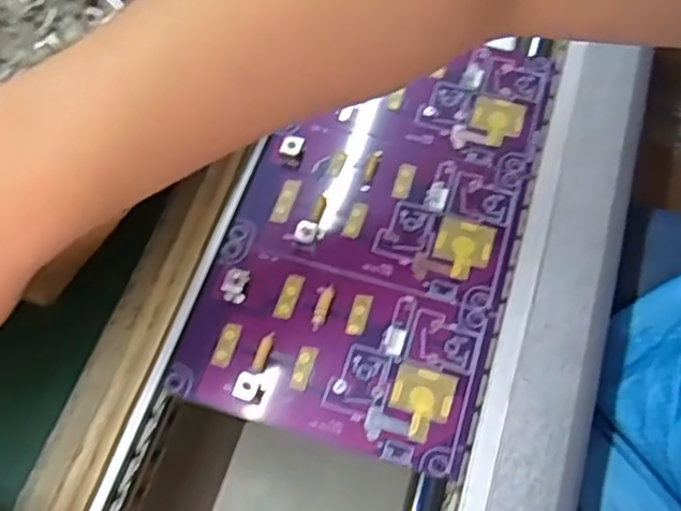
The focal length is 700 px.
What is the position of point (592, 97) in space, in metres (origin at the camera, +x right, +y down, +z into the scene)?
(0.138, -0.087, 0.381)

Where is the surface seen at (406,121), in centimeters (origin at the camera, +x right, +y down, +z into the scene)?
(3.8, -7.6, 39.9)

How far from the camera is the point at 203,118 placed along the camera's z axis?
25.0 centimetres

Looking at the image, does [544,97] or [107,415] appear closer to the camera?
[107,415]

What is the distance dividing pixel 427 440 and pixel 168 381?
126 mm

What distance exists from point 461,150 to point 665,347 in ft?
0.72

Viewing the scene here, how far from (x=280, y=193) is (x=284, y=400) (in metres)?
0.11

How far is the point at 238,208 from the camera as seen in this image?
376 mm

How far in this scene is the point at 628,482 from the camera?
449 mm

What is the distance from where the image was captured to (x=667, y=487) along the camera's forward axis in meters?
0.43

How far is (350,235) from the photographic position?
0.37 metres

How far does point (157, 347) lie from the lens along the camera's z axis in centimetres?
33.9

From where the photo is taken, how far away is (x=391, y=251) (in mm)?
366

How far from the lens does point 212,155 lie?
0.26 metres

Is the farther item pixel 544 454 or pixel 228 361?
pixel 228 361

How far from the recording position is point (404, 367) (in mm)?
338

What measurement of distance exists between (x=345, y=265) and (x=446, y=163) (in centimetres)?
8.3

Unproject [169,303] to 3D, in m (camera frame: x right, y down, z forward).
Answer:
(-0.083, 0.023, 0.346)

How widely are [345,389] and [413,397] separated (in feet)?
0.11

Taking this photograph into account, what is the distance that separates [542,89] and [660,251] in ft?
0.73

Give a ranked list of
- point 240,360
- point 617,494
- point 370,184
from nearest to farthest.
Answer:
point 240,360 < point 370,184 < point 617,494

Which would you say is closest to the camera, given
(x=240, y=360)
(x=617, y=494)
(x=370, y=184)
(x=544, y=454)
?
(x=544, y=454)

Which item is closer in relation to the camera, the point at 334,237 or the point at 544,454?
the point at 544,454
